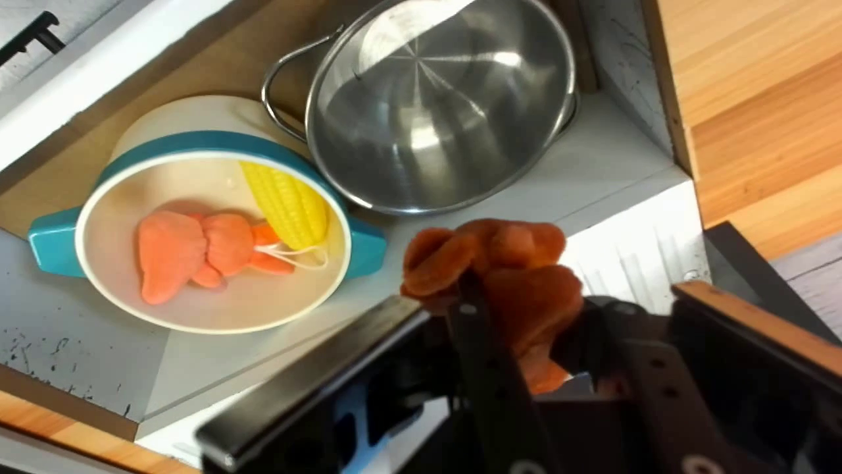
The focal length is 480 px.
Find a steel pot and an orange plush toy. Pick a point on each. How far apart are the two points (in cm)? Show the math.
Steel pot: pixel (443, 96), depth: about 23.2 cm
Orange plush toy: pixel (510, 251), depth: about 14.7 cm
Gap in the image plane: about 7.4 cm
Depth gap = 23.2 - 14.7 = 8.5 cm
Straight-line distance = sqrt(gap in the image plane^2 + depth gap^2) = sqrt(7.4^2 + 8.5^2) = 11.3 cm
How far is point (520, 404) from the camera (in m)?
0.083
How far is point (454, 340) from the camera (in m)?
0.106
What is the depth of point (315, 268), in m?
0.277
